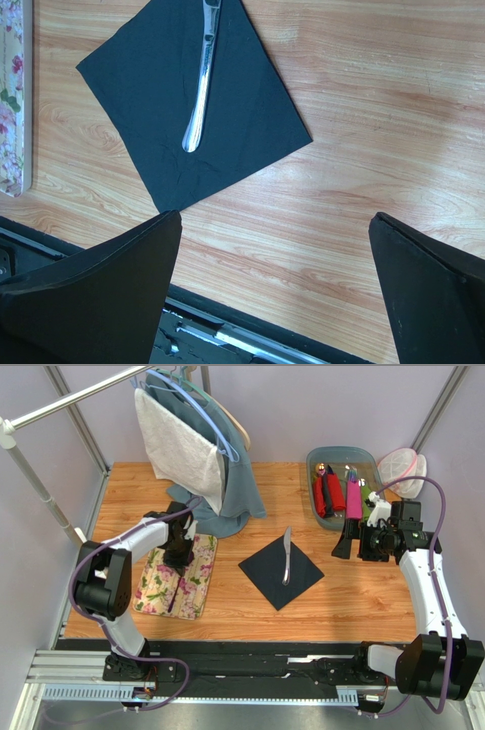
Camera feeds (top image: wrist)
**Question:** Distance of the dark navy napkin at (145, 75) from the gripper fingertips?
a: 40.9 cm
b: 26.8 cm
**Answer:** b

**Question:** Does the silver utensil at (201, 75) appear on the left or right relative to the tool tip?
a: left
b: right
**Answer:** a

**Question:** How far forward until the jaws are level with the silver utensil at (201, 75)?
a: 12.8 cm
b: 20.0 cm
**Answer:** b

